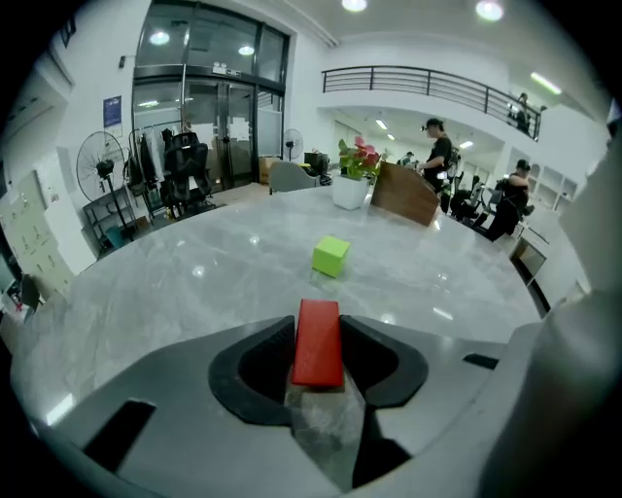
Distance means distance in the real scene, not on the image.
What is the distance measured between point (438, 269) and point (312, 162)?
4.442 m

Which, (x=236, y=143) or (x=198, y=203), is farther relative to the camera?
(x=236, y=143)

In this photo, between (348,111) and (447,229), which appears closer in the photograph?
(447,229)

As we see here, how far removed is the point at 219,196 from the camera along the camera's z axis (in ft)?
8.654

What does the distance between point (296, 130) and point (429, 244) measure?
440.0cm

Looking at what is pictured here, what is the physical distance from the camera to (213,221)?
0.770ft

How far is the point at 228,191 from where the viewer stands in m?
2.986

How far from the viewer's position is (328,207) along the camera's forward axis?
12.82 inches

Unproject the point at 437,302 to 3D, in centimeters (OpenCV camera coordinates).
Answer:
(14.1, 6.4, 13.5)

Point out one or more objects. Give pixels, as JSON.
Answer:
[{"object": "red block", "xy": [318, 339]}]

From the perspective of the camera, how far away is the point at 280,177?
1.180m

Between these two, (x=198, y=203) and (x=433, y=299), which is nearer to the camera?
(x=433, y=299)

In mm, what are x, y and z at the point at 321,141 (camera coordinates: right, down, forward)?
(192, -3696, 4504)

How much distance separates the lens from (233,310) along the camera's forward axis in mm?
113

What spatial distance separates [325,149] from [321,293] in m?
5.939

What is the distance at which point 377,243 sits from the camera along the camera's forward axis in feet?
0.728

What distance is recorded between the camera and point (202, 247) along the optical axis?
6.85 inches

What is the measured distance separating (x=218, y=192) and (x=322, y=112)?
4.187m
